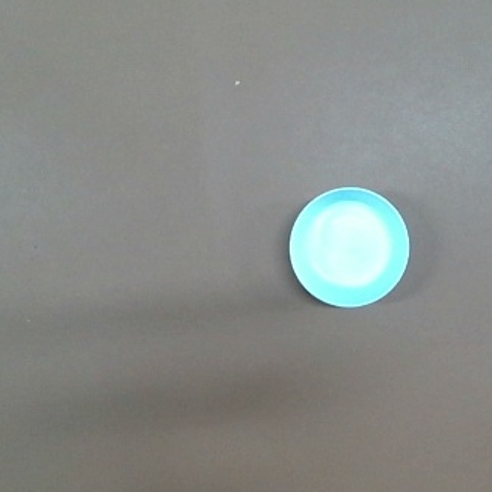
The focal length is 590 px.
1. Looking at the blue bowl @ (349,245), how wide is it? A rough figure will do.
12 centimeters
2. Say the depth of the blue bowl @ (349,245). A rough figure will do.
61 centimeters
